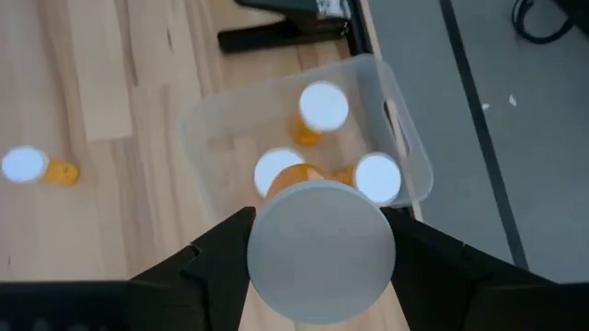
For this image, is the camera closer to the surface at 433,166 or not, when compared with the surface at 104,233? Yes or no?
No.
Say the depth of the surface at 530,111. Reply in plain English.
Roughly 59.4 inches.
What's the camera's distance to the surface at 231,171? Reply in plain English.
Roughly 12.2 inches.
